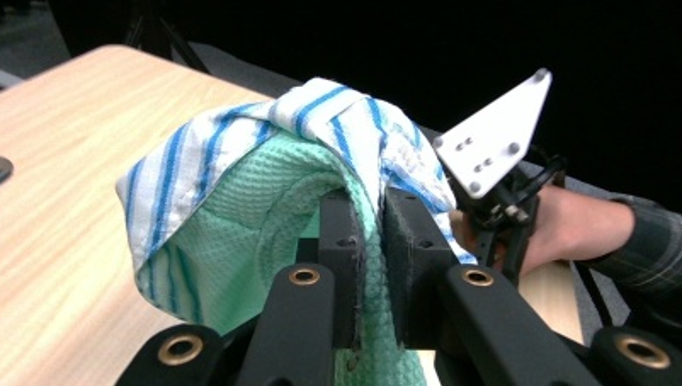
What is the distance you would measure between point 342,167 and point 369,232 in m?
0.019

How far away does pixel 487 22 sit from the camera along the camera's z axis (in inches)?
33.07

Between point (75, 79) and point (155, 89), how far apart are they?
8.7cm

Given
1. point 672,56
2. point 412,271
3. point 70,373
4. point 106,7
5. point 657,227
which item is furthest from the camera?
point 106,7

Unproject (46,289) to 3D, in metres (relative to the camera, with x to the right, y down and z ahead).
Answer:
(-0.202, 0.066, 0.247)

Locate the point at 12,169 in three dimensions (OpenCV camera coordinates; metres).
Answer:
(-0.283, -0.021, 0.311)

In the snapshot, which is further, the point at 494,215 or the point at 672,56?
the point at 672,56

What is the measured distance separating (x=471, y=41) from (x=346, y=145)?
90.1cm

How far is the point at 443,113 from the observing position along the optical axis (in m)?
1.015

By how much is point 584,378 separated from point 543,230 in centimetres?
26.1

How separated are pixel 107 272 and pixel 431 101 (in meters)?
0.906

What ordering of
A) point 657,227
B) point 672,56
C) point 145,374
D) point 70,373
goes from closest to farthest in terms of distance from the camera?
point 145,374
point 70,373
point 657,227
point 672,56

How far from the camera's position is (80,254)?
0.270 metres

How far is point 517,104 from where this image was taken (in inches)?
9.06

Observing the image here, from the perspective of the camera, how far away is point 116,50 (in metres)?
0.470

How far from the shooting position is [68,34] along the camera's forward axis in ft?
4.019

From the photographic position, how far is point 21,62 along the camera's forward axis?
4.947ft

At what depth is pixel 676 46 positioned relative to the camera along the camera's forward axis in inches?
29.06

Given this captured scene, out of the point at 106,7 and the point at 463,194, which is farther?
the point at 106,7

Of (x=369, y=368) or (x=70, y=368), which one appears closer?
(x=369, y=368)

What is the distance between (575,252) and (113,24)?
1.471 meters

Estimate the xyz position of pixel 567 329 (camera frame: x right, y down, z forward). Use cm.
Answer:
(19.2, 11.6, 31.4)

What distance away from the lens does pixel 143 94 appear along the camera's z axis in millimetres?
418
